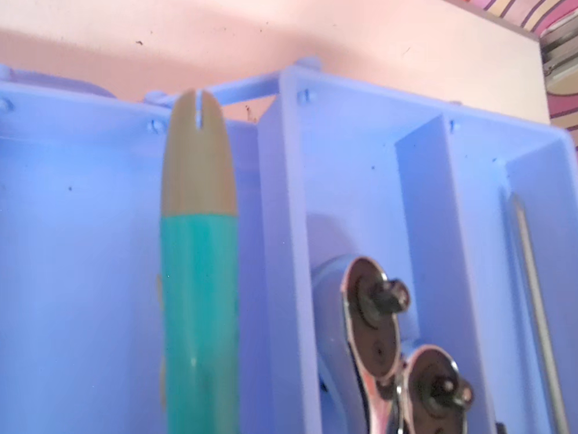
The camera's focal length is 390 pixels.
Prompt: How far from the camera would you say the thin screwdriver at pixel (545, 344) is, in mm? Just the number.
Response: 161

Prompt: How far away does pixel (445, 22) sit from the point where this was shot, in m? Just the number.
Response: 0.39

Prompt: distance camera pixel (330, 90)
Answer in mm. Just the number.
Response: 119

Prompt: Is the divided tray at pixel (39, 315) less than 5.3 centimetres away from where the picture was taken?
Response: no

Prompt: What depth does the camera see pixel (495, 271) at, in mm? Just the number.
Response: 168

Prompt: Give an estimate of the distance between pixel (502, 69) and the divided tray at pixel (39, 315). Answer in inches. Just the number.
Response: 17

